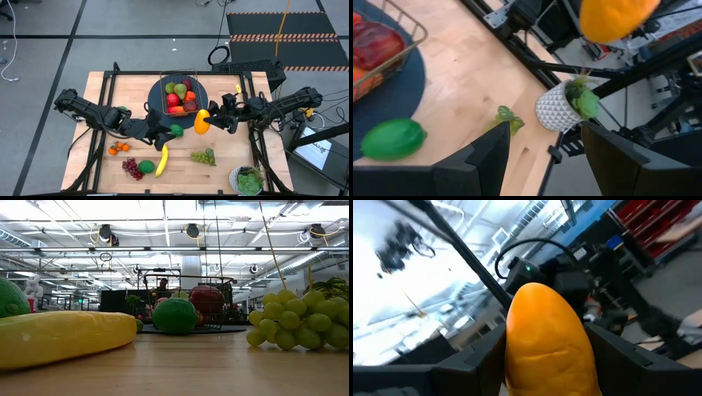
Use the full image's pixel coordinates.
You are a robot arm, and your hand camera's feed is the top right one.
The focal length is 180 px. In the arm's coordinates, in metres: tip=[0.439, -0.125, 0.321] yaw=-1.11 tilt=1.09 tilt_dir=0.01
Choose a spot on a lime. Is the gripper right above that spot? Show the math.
Lime: at (393, 138)
Going straight down, the gripper lands at: (423, 184)
Offset right in the image ~ -0.070 m
Offset up in the image ~ 0.055 m
Image right, in the arm's axes = (cos(yaw), sin(yaw)) = (cos(-1.11), sin(-1.11)) = (0.445, -0.896)
Image up, in the arm's axes = (-sin(yaw), cos(yaw)) = (0.896, 0.445)
Move = offset right * image right + offset up * image up = -0.070 * (0.445, -0.896) + 0.055 * (0.896, 0.445) = (0.018, 0.087) m
Goal = tip + move = (0.439, -0.125) + (0.018, 0.087) = (0.457, -0.038) m
Length of the move = sqrt(0.018**2 + 0.087**2) = 0.089 m
Lined up (within 0.02 m)? 0.089 >= 0.02, so no
